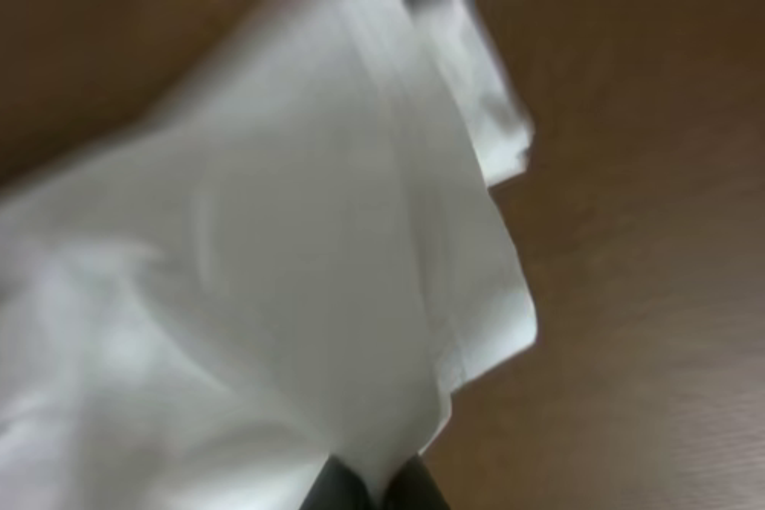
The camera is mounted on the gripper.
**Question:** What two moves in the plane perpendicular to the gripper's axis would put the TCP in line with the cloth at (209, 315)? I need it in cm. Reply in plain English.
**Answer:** The alignment correction needed for the cloth at (209, 315) in the tool frame is 7.5 centimeters to the left and 4.0 centimeters down.

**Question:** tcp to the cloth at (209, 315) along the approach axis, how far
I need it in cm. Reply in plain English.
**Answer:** Along the tool axis, the cloth at (209, 315) sits beyond the tool tip by 12.5 centimeters.

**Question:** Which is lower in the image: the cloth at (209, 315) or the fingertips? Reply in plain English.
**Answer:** In the image, the fingertips appear lower than the cloth at (209, 315).

